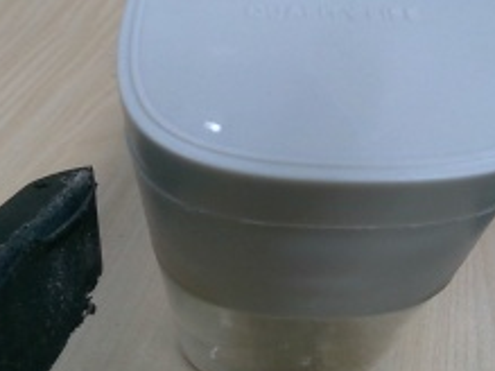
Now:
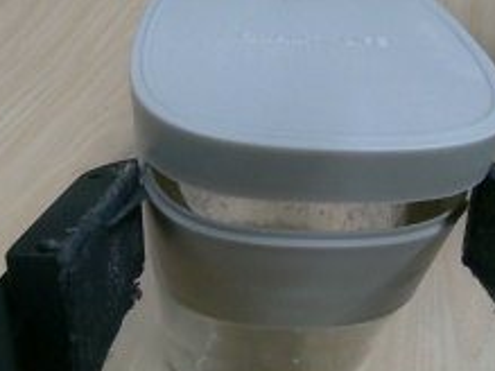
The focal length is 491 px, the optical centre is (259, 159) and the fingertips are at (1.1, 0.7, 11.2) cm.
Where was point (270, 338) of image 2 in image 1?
[289, 325]
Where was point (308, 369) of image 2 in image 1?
[330, 358]
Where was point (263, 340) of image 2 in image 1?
[281, 327]
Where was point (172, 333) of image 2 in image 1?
[181, 320]
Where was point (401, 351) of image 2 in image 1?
[432, 334]
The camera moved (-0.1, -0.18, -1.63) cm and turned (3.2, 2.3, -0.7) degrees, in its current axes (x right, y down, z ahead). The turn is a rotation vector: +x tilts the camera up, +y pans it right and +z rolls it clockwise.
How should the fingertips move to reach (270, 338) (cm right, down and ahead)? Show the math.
Same point in image 1: (289, 325)
Lens distortion: small
Without the rotation = (289, 325) rotated by (-3.2, -2.3, 0.7) degrees = (267, 356)
Shift in y = 356 − 338 = 18 px
Pixels from centre = 356 − 159 = 197 px
Depth = (focal length × move down − pixels from centre × move ahead) / shift = (491 × (-0.18) − 197 × (-1.63)) / 18 = (-88.38 − (-321.11)) / 18 = 232.73 / 18 = 12.9 cm
Right of the camera = (x − centre x) × depth / focal length = (270 − 259) × 12.9 / 491 = 0.3 cm
Down from the camera = (y − centre y) × depth / focal length = (338 − 159) × 12.9 / 491 = 4.7 cm
Offset = (right, down, depth) − fingertips = (0.3, 4.7, 12.9) − (1.1, 0.7, 11.2) = (-0.8, 4.0, 1.7) cm
Between the fingers? no
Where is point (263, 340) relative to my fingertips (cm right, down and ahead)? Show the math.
Same point in image 1: (281, 327)
Lens distortion: small
Without the rotation = (281, 327) rotated by (-3.2, -2.3, 0.7) degrees = (259, 358)
Shift in y = 358 − 340 = 18 px
Pixels from centre = 358 − 159 = 199 px
Depth = (focal length × move down − pixels from centre × move ahead) / shift = (491 × (-0.18) − 199 × (-1.63)) / 18 = (-88.38 − (-324.37)) / 18 = 235.99 / 18 = 13.1 cm
Right of the camera = (x − centre x) × depth / focal length = (263 − 259) × 13.1 / 491 = 0.1 cm
Down from the camera = (y − centre y) × depth / focal length = (340 − 159) × 13.1 / 491 = 4.8 cm
Offset = (right, down, depth) − fingertips = (0.1, 4.8, 13.1) − (1.1, 0.7, 11.2) = (-1.0, 4.1, 1.9) cm
Between the fingers? no
